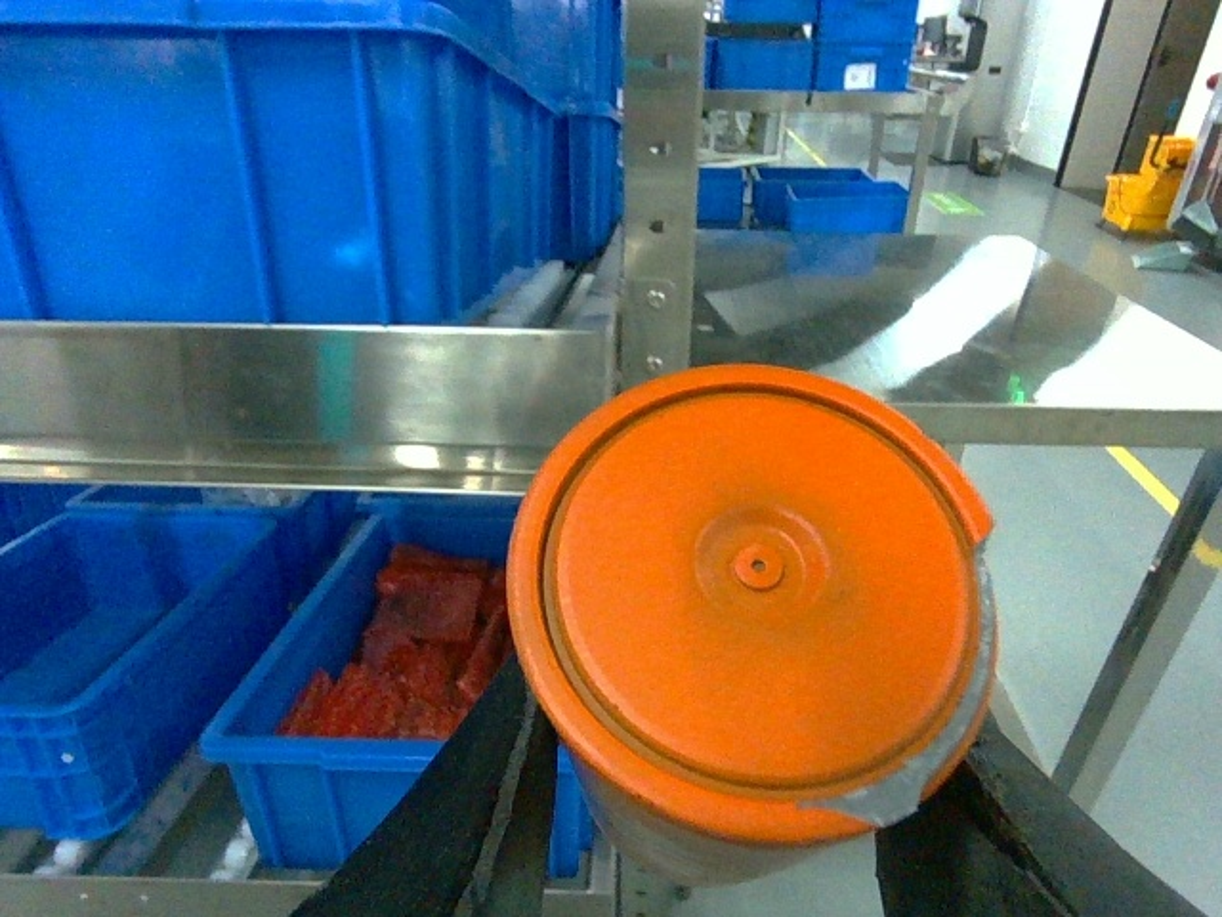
- the orange cap depth (from camera): 7 cm
- width across the orange cap: 4 cm
- depth to the crate at (x=138, y=616): 110 cm
